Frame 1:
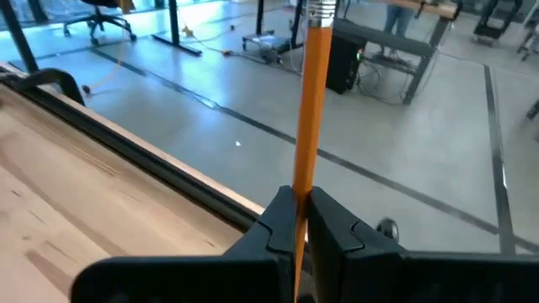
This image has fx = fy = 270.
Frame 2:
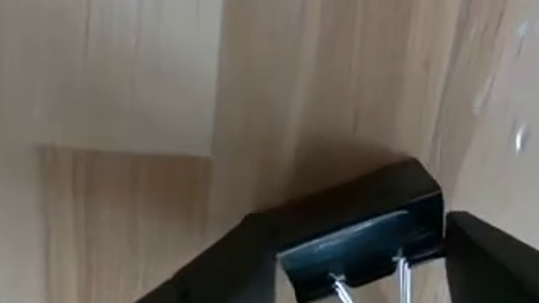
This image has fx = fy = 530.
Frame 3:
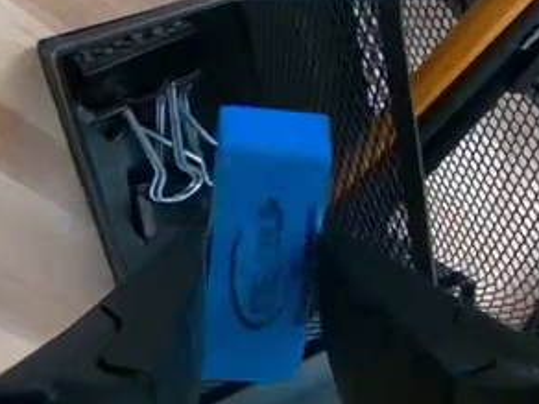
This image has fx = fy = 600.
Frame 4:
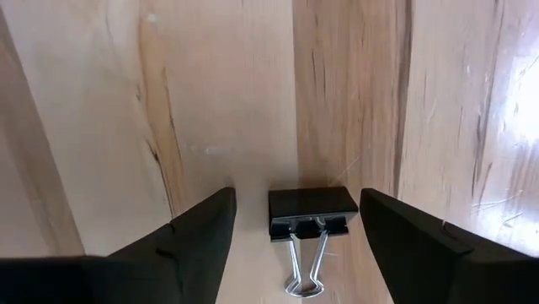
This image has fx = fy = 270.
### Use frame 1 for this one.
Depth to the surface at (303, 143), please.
Around 0.09 m

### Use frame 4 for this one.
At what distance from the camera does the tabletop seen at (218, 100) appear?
Around 0.09 m

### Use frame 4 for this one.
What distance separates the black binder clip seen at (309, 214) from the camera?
Around 0.10 m

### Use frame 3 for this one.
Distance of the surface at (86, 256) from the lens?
Around 0.20 m

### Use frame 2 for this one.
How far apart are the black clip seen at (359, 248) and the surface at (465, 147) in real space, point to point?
Around 0.03 m

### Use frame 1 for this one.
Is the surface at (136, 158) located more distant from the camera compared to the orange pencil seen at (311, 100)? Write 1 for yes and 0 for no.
1

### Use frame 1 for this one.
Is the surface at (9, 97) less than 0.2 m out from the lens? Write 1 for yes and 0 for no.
0

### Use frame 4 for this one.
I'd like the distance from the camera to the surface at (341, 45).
Around 0.09 m

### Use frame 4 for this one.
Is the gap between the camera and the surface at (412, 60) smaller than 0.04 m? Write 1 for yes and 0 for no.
0

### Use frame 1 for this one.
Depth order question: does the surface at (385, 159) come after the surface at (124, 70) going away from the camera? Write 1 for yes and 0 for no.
0

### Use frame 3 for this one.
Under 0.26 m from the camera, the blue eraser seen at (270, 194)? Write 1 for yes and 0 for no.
1

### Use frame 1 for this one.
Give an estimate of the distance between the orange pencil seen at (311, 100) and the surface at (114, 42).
Around 3.71 m

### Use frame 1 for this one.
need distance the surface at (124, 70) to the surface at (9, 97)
Around 2.42 m

